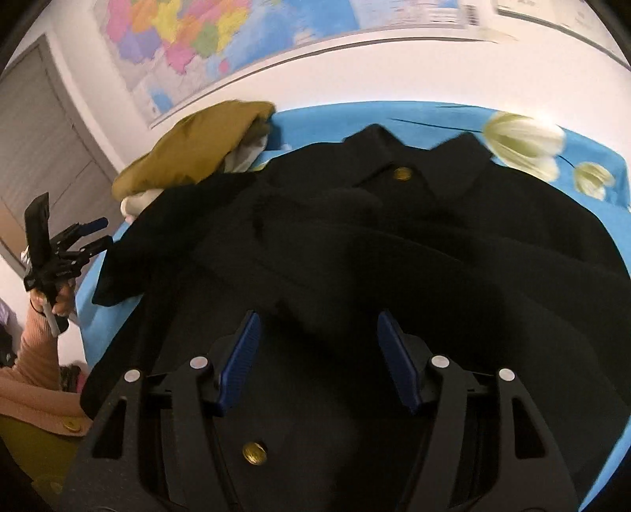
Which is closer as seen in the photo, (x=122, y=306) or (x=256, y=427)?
(x=256, y=427)

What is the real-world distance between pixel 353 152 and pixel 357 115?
5.28 inches

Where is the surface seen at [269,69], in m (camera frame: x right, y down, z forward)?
(-0.080, -0.326, 0.320)

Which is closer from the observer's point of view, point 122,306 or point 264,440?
point 264,440

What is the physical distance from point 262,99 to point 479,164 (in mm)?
388

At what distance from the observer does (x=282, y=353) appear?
0.466 feet

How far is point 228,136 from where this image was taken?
30.4cm

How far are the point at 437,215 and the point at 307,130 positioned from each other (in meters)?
0.297

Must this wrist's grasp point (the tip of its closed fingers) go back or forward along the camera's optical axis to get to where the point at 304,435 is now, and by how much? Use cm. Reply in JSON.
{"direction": "back", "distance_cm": 2.1}

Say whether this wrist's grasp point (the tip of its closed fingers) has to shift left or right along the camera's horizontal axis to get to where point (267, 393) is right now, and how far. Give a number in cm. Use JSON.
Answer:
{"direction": "left", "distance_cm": 3.0}

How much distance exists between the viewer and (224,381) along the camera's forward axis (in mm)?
68

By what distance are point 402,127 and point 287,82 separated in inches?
8.05

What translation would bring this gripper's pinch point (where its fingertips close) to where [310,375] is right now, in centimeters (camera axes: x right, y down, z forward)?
(-0.4, 2.7, 0.0)

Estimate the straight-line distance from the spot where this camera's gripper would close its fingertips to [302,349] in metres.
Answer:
0.020

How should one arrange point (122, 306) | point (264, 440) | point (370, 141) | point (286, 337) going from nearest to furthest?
point (264, 440) < point (286, 337) < point (370, 141) < point (122, 306)

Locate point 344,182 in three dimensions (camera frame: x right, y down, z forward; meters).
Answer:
(0.025, -0.073, 0.218)

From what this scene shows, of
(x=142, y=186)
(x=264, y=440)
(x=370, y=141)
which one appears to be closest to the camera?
(x=264, y=440)

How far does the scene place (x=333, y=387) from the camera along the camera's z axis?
0.121 m

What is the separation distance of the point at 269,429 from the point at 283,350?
0.049 m

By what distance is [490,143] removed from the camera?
23.7cm

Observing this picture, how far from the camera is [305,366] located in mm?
133

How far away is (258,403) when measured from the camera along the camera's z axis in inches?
4.96

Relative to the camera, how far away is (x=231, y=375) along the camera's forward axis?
0.242ft

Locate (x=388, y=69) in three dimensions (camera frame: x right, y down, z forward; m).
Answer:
(0.096, -0.258, 0.246)

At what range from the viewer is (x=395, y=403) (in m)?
0.105

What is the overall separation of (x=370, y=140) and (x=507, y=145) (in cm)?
19.3

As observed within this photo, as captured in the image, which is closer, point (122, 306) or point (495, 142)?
point (495, 142)
